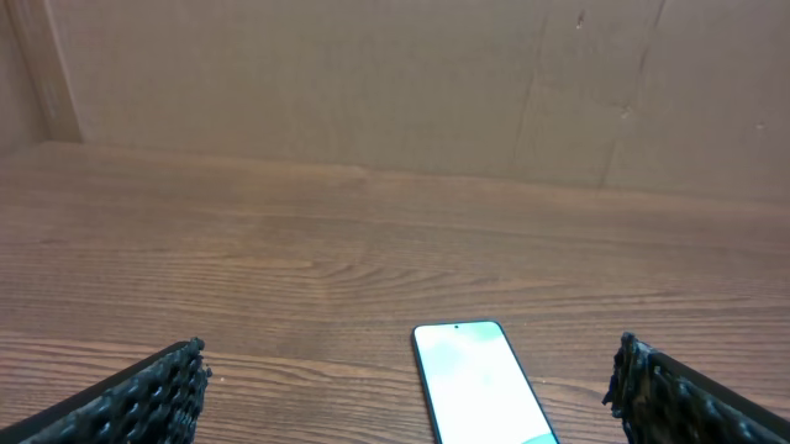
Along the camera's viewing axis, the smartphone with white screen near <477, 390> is 277 mm out.
